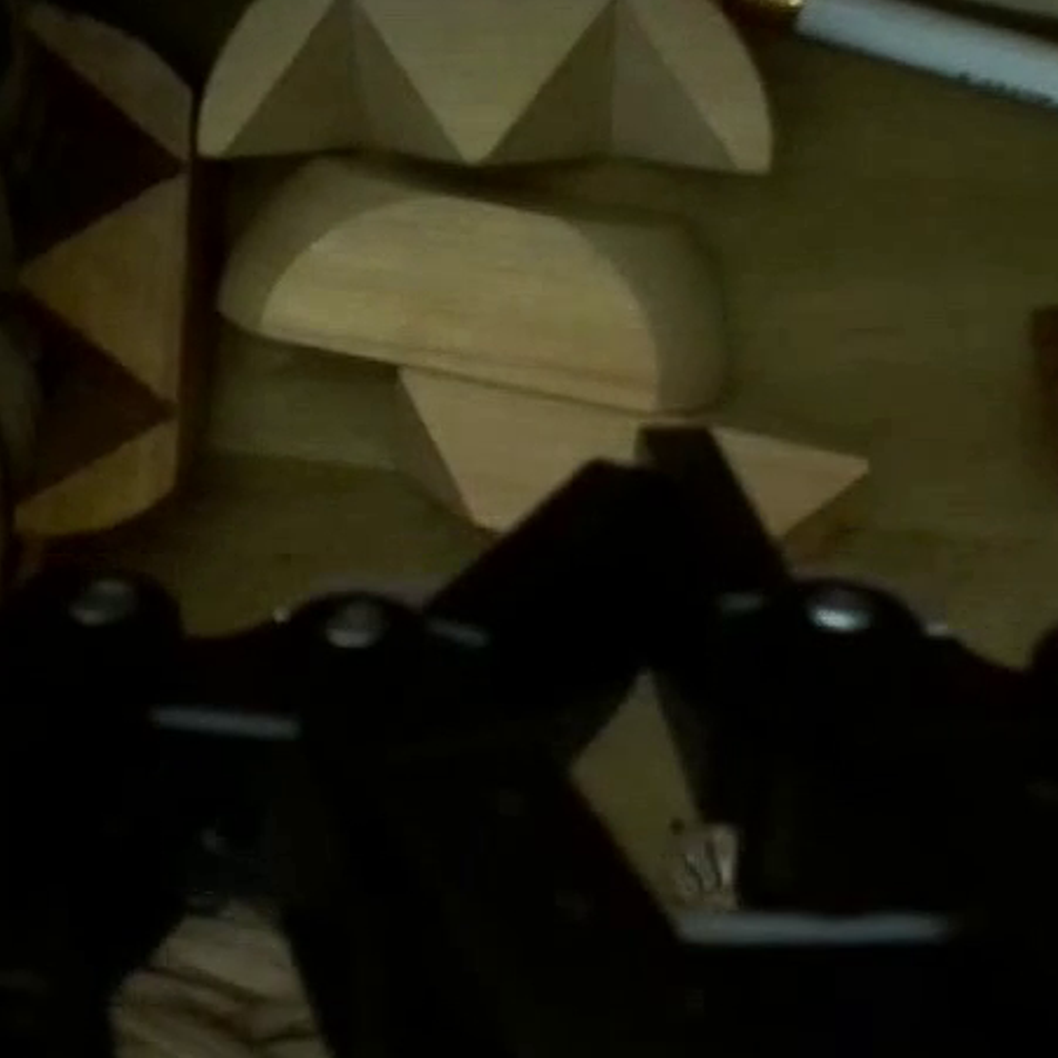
> Of the white pencil near (857, 19) or the pale rounded wooden block near (512, 294), which one would someone be wrong to call the one on the left in this photo?
The white pencil.
> After a quarter turn clockwise, is the pale rounded wooden block near (512, 294) below or above the white pencil near (857, 19)?
Above.
> A scanner reads this picture one horizontal line at a time, beginning with the bottom line. Which of the white pencil near (857, 19) or the pale rounded wooden block near (512, 294) does it reach first?
The pale rounded wooden block.
